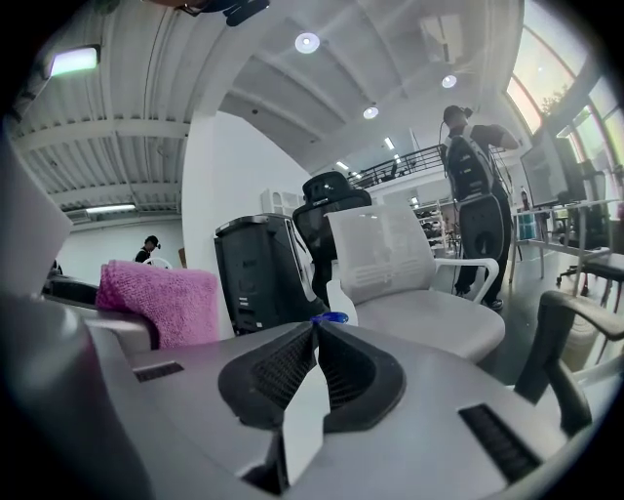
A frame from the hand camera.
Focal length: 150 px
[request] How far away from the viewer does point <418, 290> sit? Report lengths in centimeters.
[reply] 59.2 cm or so.
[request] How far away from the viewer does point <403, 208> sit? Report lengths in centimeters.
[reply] 67.4 cm or so.
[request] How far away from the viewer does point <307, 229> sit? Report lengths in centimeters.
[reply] 94.7 cm or so.
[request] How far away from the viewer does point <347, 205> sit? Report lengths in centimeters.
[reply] 77.5 cm or so.
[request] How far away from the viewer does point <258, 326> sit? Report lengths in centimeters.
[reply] 97.1 cm or so.
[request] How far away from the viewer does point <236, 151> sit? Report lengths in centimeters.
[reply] 210.8 cm or so.
